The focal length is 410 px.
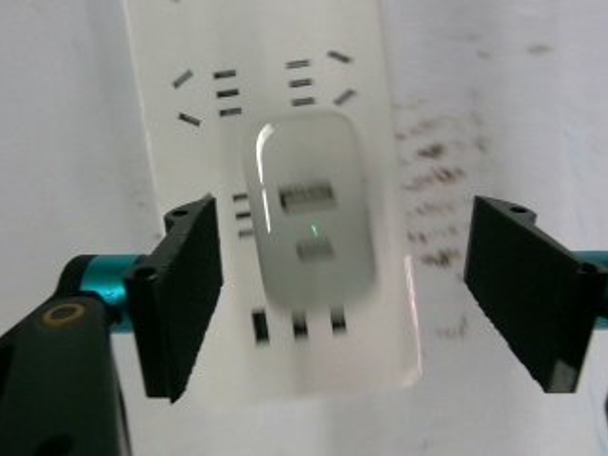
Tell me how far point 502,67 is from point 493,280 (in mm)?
114

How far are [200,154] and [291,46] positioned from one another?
0.159 ft

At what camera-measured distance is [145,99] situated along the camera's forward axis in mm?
142

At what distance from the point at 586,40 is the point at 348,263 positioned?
13.8 cm

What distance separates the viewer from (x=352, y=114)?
14.4cm

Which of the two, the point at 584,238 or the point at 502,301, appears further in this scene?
the point at 584,238

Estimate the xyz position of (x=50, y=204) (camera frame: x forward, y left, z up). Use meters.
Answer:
(0.171, 0.106, 0.010)

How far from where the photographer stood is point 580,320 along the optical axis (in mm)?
73

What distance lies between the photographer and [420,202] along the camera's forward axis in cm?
17.5

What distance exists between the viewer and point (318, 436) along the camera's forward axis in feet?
0.60

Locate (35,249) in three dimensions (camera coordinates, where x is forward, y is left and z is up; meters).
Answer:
(0.173, 0.113, -0.009)

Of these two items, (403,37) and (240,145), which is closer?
(240,145)

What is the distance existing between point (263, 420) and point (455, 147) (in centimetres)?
14.5

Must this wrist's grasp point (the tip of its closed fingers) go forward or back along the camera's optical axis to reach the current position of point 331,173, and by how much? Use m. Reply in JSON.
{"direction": "forward", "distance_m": 0.033}

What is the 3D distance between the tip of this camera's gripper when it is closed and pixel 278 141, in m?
0.05

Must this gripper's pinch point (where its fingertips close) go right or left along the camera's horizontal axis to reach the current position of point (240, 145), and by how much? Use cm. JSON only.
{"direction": "left", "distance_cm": 3.1}

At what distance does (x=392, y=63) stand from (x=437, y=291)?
98mm

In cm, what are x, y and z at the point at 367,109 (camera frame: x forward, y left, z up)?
(14.4, -2.2, 4.1)

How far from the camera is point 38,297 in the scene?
0.574ft

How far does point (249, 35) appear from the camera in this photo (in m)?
0.14

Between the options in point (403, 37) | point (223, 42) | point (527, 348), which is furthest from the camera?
point (403, 37)

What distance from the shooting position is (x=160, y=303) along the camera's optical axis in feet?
0.23

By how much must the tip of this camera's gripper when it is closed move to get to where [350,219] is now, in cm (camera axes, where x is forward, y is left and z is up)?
(3.4, -0.8, 0.9)

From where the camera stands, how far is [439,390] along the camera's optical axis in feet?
0.60

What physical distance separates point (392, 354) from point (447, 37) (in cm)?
12.9

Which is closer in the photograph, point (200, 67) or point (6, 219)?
point (200, 67)

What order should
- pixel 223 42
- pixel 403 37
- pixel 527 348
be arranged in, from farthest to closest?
pixel 403 37, pixel 223 42, pixel 527 348
